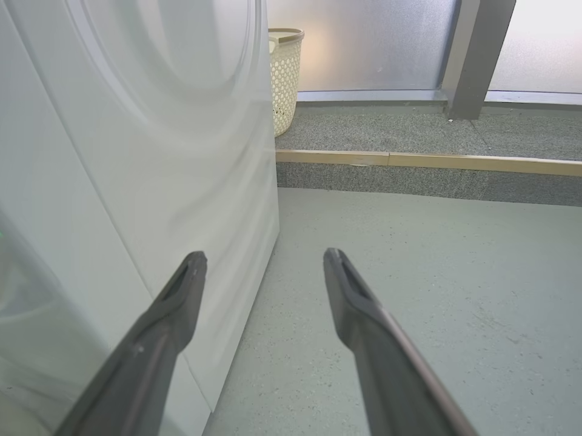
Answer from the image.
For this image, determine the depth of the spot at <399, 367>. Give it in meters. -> Maybe 0.069 m.
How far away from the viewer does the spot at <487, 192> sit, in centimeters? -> It's about 82.6 cm away.
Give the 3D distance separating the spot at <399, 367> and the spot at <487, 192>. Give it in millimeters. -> Approximately 907 mm.
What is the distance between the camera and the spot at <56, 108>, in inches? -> Its depth is about 5.6 in.
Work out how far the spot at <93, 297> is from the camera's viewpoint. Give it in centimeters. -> Maybe 18.1 cm.
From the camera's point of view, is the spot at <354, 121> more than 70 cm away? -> Yep.
